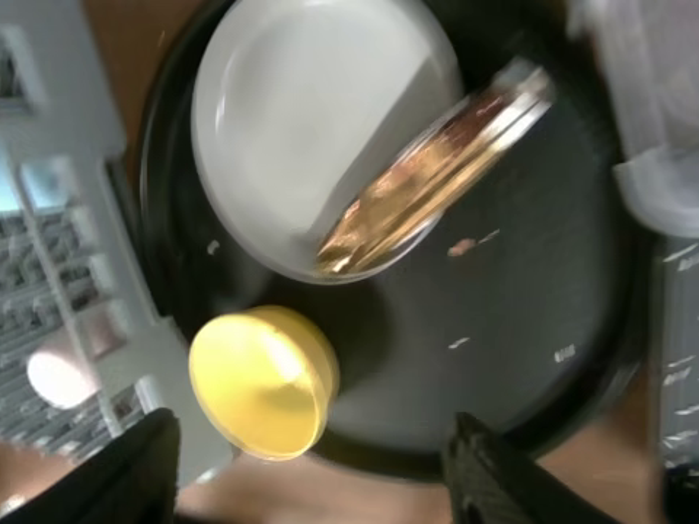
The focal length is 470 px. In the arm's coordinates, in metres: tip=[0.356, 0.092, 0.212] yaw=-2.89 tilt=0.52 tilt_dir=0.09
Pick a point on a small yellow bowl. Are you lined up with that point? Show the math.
Small yellow bowl: pixel (262, 357)
Spot straight below the gripper: (497, 210)
Offset right in the picture ~ -0.166 m
Offset up in the picture ~ -0.144 m
Picture right, in the arm's axes = (cos(yaw), sin(yaw)) = (cos(-2.89), sin(-2.89)) = (-0.969, -0.249)
Picture up, in the arm's axes = (-sin(yaw), cos(yaw)) = (0.249, -0.969)
Move = offset right * picture right + offset up * picture up = -0.166 * (-0.969, -0.249) + (-0.144) * (0.249, -0.969) = (0.125, 0.181) m
Goal = tip + move = (0.356, 0.092) + (0.125, 0.181) = (0.481, 0.273) m
Length of the move = sqrt(0.125**2 + 0.181**2) = 0.220 m
Lined up (within 0.02 m)? 0.220 >= 0.02, so no
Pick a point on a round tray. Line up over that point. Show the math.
Round tray: pixel (479, 332)
Spot straight below the gripper: (497, 210)
Offset right in the picture ~ -0.001 m
Offset up in the picture ~ -0.080 m
Picture right, in the arm's axes = (cos(yaw), sin(yaw)) = (cos(-2.89), sin(-2.89)) = (-0.969, -0.249)
Picture up, in the arm's axes = (-sin(yaw), cos(yaw)) = (0.249, -0.969)
Move = offset right * picture right + offset up * picture up = -0.001 * (-0.969, -0.249) + (-0.080) * (0.249, -0.969) = (-0.019, 0.078) m
Goal = tip + move = (0.356, 0.092) + (-0.019, 0.078) = (0.337, 0.170) m
Length of the move = sqrt((-0.019)**2 + 0.078**2) = 0.080 m
Lined up already (within 0.02 m)? 0.080 >= 0.02, so no
